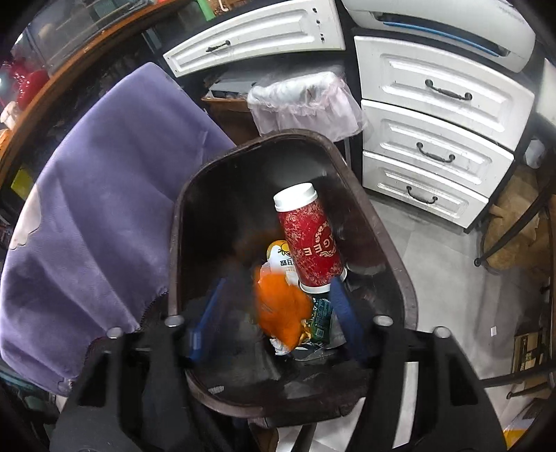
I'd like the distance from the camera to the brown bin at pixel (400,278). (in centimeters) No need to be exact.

14 centimeters

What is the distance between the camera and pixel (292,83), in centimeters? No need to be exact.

50 centimeters

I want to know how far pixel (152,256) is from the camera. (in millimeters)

202 millimeters

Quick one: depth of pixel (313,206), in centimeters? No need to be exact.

30 centimeters

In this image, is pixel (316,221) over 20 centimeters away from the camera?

Yes

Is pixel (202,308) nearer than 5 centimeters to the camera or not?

No

